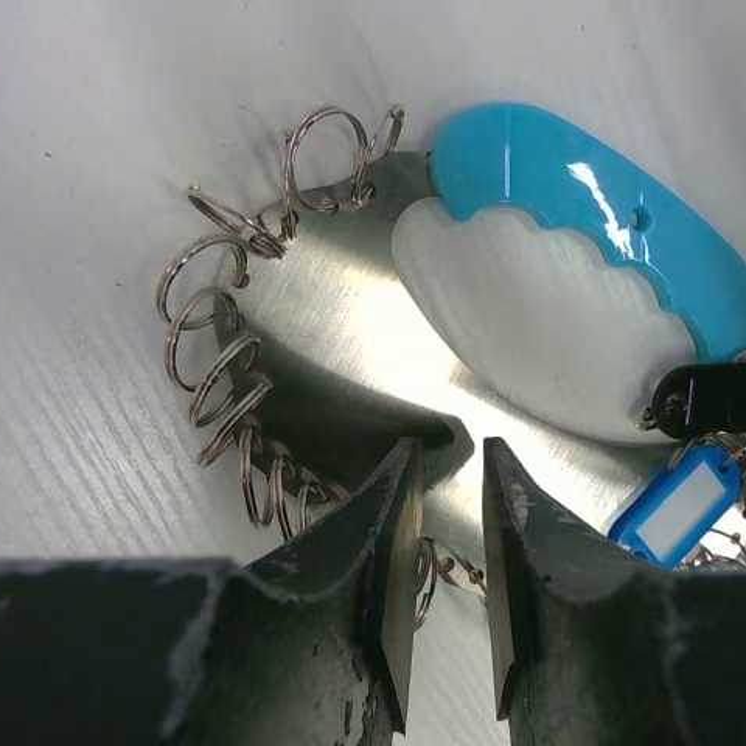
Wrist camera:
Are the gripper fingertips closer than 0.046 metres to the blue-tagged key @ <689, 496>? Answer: No.
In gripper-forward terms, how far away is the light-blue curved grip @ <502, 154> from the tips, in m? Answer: 0.057 metres.
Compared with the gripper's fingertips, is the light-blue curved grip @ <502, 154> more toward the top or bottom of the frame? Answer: Top.
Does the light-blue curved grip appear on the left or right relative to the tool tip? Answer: Right.
